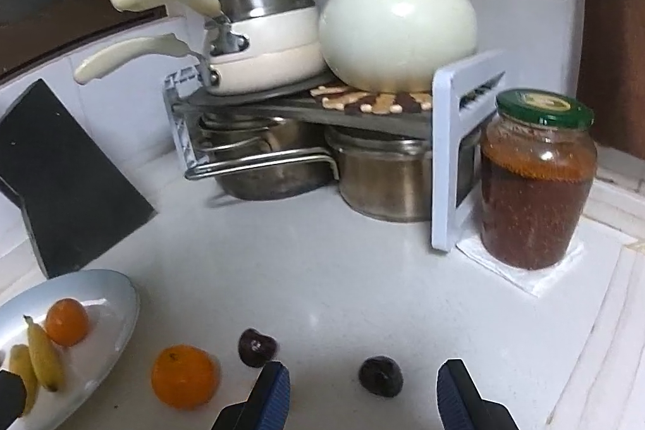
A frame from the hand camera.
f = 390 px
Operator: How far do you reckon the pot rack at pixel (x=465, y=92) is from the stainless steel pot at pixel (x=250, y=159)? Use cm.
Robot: I'd say 25 centimeters.
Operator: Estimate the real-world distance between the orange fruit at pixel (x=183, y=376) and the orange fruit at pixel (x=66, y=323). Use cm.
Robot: My estimate is 16 centimeters.
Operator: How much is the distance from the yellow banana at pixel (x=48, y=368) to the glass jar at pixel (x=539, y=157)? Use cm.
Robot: It comes to 43 centimeters.
